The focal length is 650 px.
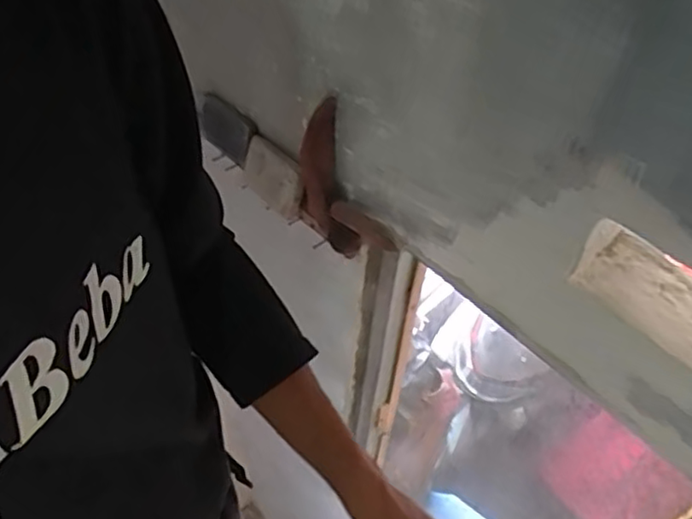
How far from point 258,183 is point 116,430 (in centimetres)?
57.8

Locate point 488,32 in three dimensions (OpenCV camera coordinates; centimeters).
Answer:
(11.5, -18.3, 52.3)

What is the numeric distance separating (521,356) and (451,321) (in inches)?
9.00

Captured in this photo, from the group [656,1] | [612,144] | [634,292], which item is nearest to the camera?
[656,1]

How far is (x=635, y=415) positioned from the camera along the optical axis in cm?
60.9

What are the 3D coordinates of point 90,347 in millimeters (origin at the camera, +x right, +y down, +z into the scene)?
(-115, 40, 292)

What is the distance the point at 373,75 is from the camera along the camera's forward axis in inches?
25.69

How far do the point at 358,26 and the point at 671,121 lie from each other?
312 mm

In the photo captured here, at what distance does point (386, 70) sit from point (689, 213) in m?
0.306

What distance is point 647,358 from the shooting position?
0.566 m

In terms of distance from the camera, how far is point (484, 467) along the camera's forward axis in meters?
2.023

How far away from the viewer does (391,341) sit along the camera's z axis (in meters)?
0.990

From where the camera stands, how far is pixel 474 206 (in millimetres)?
630

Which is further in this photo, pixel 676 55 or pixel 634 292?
pixel 634 292

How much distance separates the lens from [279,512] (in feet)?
6.033

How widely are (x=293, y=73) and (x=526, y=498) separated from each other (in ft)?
5.373

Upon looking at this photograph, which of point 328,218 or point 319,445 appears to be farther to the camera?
point 328,218

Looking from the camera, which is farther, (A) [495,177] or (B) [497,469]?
(B) [497,469]

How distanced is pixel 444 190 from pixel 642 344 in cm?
23.1

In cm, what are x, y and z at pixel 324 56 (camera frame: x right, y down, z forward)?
(-2.3, -21.7, 69.6)

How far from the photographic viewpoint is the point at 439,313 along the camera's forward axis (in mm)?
1947

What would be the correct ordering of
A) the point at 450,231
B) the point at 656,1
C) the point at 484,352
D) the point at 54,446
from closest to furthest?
the point at 54,446 < the point at 656,1 < the point at 450,231 < the point at 484,352

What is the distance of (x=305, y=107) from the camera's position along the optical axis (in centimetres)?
77.4
